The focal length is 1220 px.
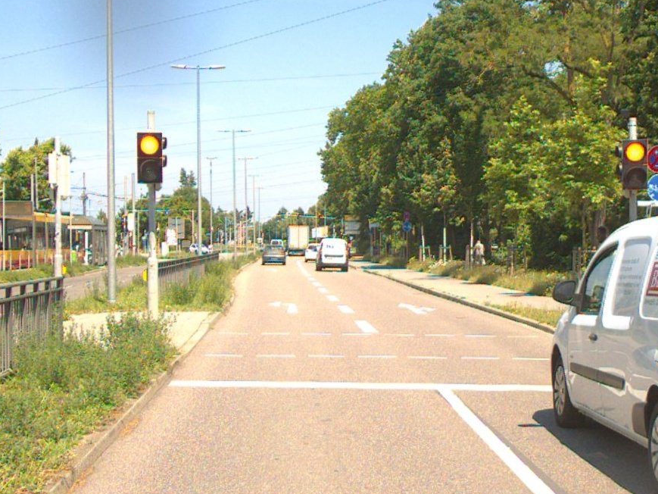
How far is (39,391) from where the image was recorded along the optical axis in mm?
10656

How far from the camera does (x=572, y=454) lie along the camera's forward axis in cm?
912

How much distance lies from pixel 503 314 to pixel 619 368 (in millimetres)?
17734

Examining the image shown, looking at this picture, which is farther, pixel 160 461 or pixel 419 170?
pixel 419 170

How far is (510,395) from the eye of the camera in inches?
488

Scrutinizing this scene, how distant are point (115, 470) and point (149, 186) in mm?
10595

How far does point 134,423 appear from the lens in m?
10.3

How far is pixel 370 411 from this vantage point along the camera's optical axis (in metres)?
11.3

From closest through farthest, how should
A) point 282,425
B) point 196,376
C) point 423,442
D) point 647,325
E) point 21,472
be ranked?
point 21,472
point 647,325
point 423,442
point 282,425
point 196,376

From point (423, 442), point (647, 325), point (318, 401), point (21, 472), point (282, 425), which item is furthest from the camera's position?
point (318, 401)

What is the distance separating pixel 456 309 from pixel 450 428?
18799 mm

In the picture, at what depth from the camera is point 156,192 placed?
740 inches

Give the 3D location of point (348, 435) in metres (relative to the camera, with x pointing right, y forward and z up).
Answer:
(0.16, 9.90, -1.46)

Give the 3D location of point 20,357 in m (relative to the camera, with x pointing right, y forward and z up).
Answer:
(-3.05, 12.11, -1.04)

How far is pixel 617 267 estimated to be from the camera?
9.04 meters

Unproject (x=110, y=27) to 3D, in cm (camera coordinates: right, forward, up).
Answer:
(-471, 2635, 448)

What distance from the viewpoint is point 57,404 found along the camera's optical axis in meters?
10.4

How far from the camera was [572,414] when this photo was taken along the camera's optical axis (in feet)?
34.2

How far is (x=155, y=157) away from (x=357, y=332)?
484 cm

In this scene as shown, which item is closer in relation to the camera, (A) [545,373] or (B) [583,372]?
(B) [583,372]

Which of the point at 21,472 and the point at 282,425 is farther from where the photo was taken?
the point at 282,425

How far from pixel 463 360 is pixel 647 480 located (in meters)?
8.21

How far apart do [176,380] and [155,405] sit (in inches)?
82.3
